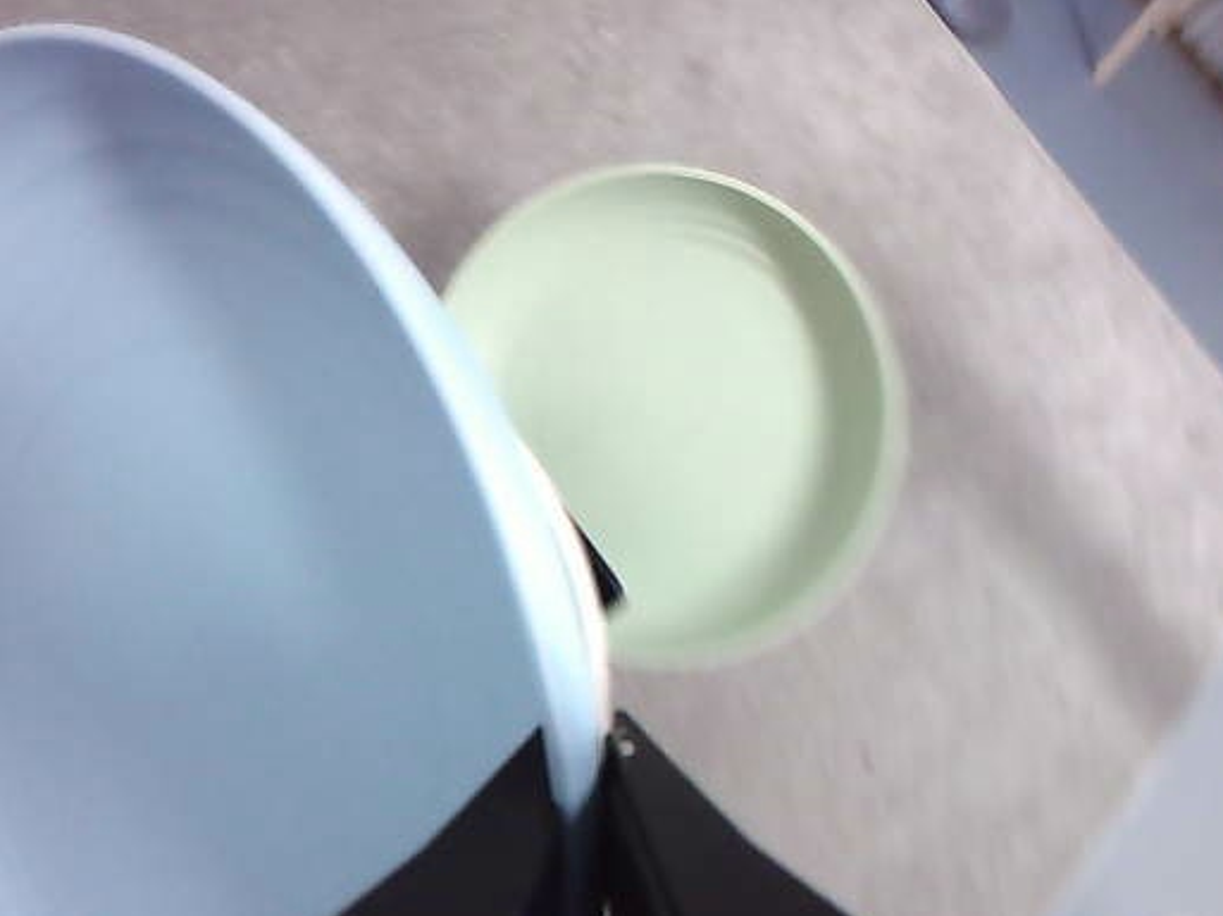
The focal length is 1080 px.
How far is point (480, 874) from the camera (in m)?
0.091
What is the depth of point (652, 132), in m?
0.645
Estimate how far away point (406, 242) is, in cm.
53.3
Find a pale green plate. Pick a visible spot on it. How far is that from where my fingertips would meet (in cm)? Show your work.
Where the fingertips would meet: pixel (587, 749), depth ≈ 13.3 cm
Pale green plate: pixel (694, 363), depth ≈ 43.5 cm
Forward = object depth - fingertip depth = 43.5 - 13.3 = 30.2 cm
Right of the fingertips ≈ 4.3 cm
Down from the fingertips ≈ -9.4 cm
Total distance = sqrt(forward^2 + right^2 + down^2) = sqrt(30.2^2 + 4.3^2 + (-9.4)^2) = 31.9 cm
